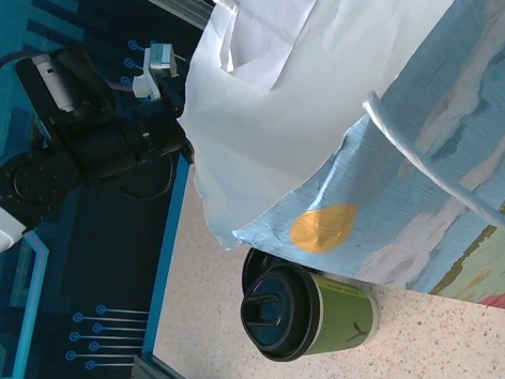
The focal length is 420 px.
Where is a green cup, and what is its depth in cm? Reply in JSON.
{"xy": [300, 313], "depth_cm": 35.0}
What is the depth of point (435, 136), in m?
0.165
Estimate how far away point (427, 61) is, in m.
0.126
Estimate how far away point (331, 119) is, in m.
0.281
